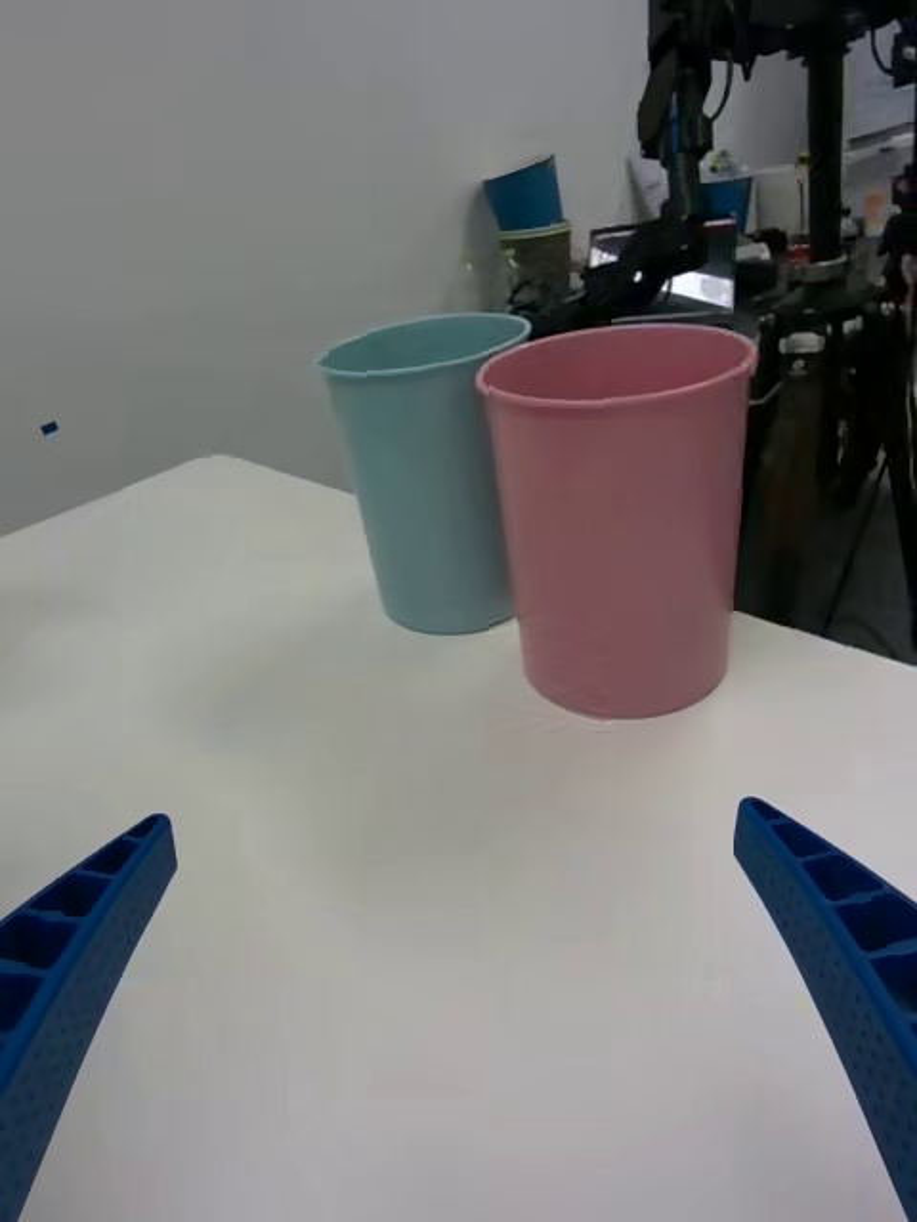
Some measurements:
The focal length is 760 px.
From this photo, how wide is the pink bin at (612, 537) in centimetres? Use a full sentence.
The pink bin at (612, 537) is roughly 14.6 centimeters across.
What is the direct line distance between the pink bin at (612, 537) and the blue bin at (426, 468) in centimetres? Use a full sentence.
The distance from the pink bin at (612, 537) to the blue bin at (426, 468) is 17.1 centimeters.
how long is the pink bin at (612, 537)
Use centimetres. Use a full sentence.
In real life, the pink bin at (612, 537) is about 26.8 centimeters long.
